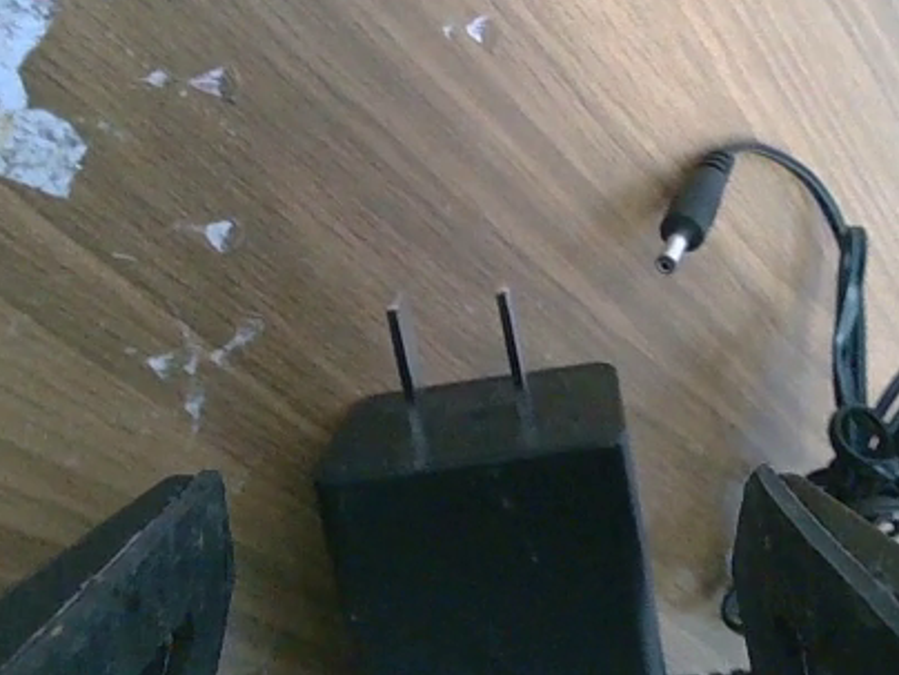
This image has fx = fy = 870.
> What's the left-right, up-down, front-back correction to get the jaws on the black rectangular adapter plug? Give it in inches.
0.0 inches to the left, 0.3 inches up and 0.2 inches back
